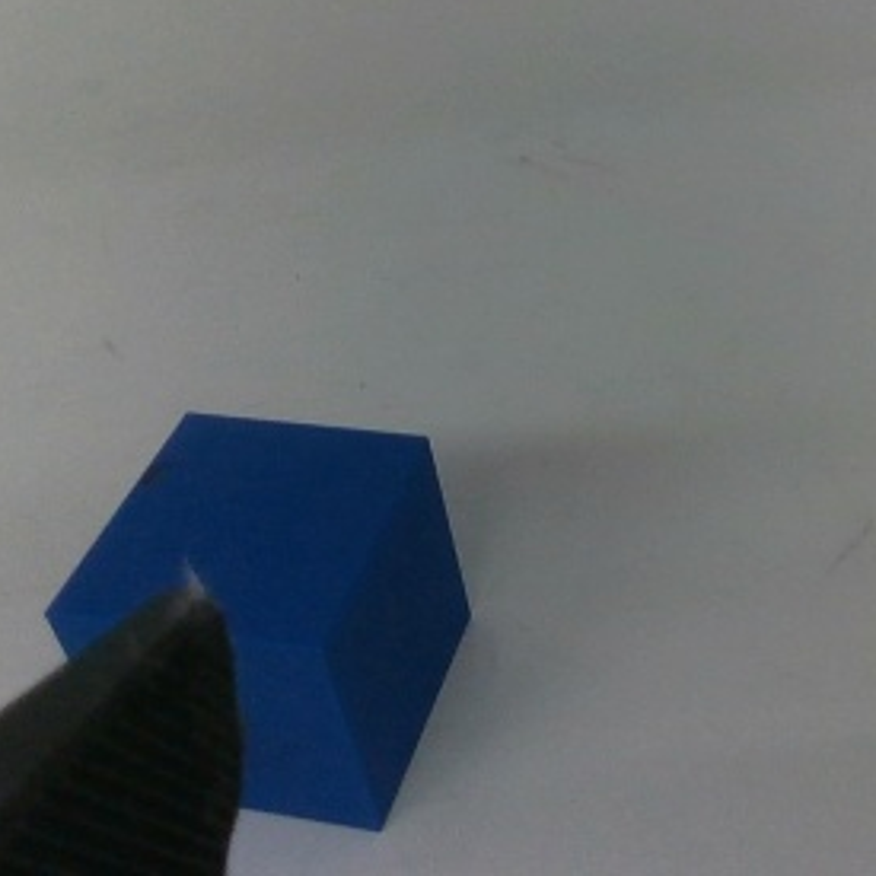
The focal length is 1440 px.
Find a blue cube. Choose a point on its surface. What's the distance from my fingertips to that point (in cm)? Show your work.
Where the fingertips would meet: at (662, 697), depth ≈ 11.9 cm
Blue cube: at (288, 511), depth ≈ 24.5 cm
Forward = object depth - fingertip depth = 24.5 - 11.9 = 12.6 cm
Right of the fingertips ≈ -5.6 cm
Down from the fingertips ≈ 0.2 cm
Straight-line distance = sqrt(forward^2 + right^2 + down^2) = sqrt(12.6^2 + (-5.6)^2 + 0.2^2) = 13.8 cm
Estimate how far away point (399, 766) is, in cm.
25.6
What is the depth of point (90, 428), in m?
0.348
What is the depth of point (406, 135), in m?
0.444
